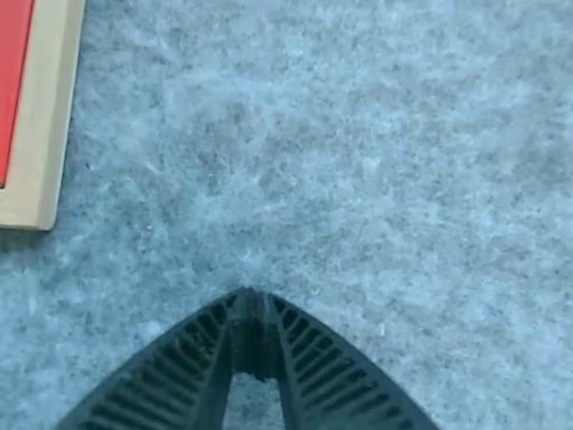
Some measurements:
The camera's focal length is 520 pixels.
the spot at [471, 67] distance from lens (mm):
134
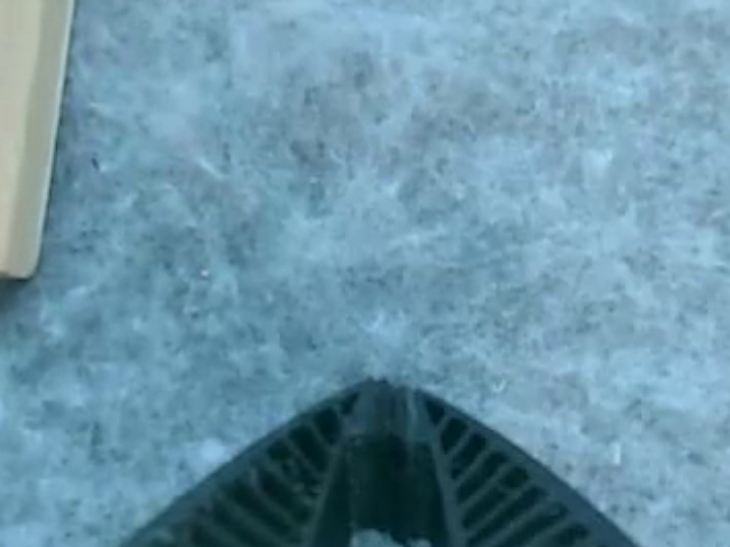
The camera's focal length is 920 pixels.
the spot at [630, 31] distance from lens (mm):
131
